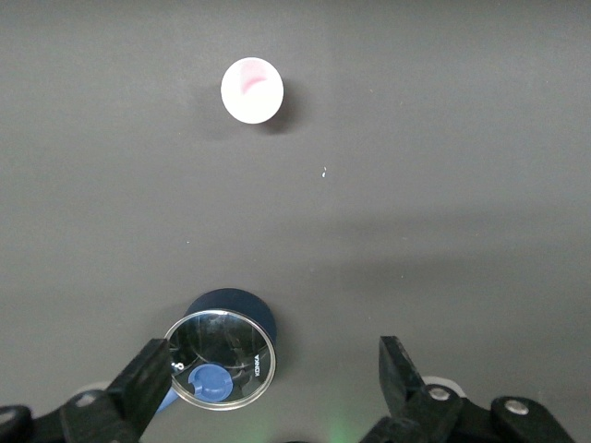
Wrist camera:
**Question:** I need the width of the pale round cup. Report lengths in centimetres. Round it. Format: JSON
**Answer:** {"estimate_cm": 8}

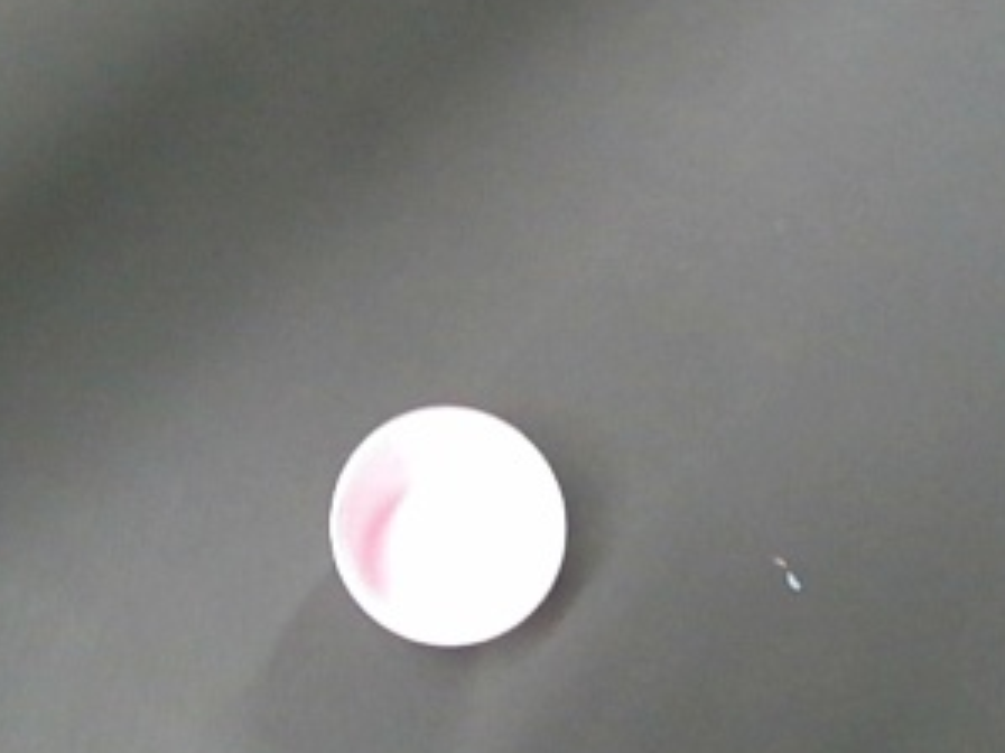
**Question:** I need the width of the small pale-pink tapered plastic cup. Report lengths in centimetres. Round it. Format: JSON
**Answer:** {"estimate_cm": 8}

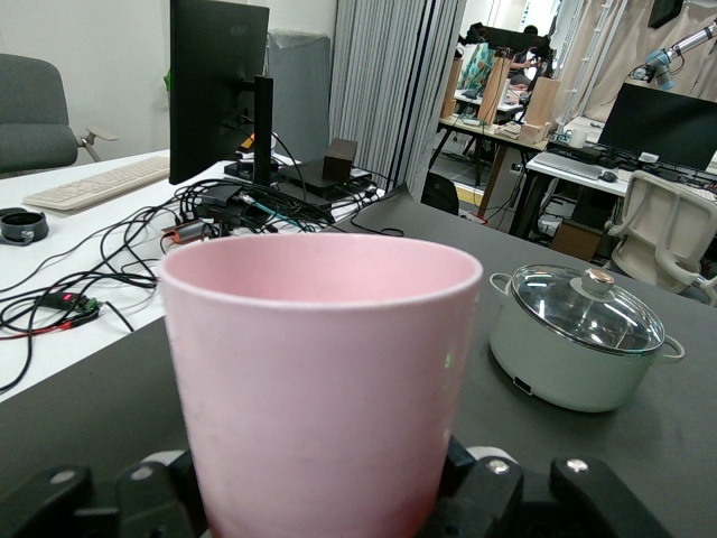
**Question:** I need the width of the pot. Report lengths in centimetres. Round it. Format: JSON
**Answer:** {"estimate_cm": 26}

